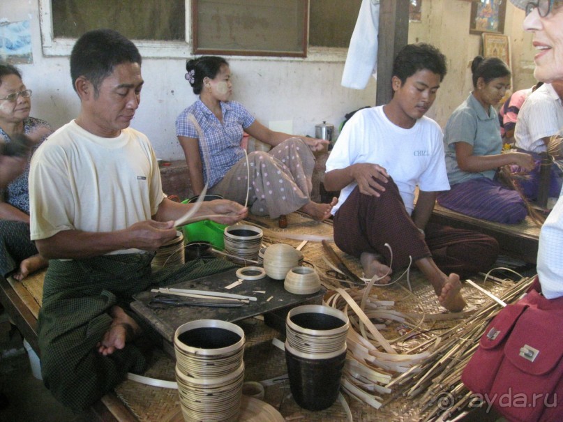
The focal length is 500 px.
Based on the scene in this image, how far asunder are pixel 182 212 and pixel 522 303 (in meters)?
1.74

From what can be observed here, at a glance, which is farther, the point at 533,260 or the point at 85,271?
the point at 533,260

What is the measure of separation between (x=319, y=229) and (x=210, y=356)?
2.73 meters

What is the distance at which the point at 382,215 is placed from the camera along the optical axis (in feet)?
9.66

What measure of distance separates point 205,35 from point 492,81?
110 inches

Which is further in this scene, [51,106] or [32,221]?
[51,106]

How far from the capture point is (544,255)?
169 centimetres

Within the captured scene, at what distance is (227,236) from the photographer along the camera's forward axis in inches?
124

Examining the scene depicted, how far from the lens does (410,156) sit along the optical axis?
3221 millimetres

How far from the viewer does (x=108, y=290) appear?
234 cm

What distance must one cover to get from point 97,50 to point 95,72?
98 mm

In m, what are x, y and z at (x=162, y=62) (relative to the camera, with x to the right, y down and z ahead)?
(-1.16, -1.45, 4.85)

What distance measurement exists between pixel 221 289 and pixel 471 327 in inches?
49.5

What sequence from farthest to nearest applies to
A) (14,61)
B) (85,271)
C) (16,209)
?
1. (14,61)
2. (16,209)
3. (85,271)

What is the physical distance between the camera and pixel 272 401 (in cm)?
196

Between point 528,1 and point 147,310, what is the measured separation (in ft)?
6.25

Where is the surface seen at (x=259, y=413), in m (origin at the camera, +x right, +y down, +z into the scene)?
(-0.08, 0.72, 1.77)

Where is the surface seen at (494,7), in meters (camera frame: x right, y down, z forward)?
(3.42, -3.26, 7.97)

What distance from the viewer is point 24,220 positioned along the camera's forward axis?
10.7 ft

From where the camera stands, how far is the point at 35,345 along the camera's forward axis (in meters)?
2.47

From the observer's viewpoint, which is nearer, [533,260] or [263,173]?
[533,260]

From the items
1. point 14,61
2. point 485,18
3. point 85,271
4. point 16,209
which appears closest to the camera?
point 85,271

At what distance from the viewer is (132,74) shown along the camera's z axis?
2.26 metres
